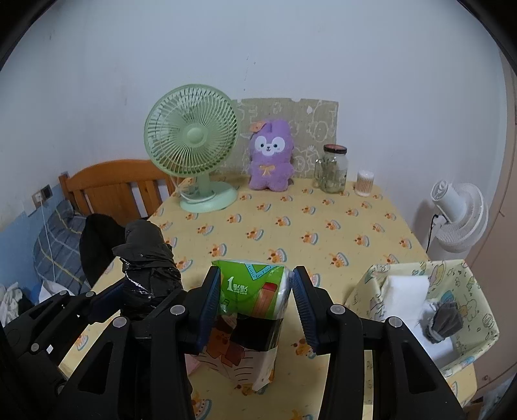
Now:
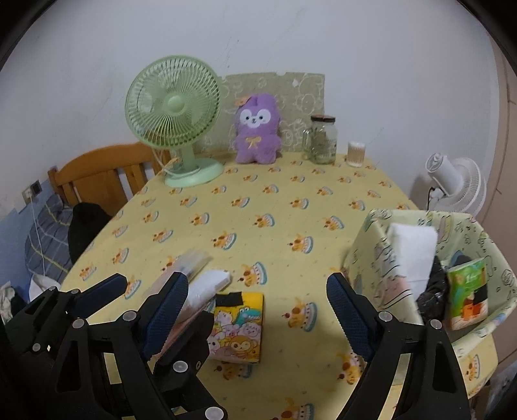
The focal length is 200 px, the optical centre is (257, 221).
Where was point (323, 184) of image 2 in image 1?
[332, 217]
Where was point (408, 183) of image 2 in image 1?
[413, 210]
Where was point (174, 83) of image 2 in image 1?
[192, 112]
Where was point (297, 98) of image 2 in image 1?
[311, 125]
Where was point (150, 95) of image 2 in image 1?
[168, 122]
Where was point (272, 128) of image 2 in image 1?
[285, 157]
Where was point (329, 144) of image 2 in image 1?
[339, 175]
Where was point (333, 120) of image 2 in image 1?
[344, 151]
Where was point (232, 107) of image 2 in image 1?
[246, 132]
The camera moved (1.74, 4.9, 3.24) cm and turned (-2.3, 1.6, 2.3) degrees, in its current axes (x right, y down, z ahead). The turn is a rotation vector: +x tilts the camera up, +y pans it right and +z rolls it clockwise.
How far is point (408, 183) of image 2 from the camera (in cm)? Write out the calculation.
Match in image 1: (413, 210)
Lens distortion: too large to triangulate
Estimated depth ≈ 64.3 cm
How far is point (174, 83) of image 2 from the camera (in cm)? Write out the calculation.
Match in image 1: (192, 112)
Lens distortion: too large to triangulate
Estimated depth ≈ 30.3 cm
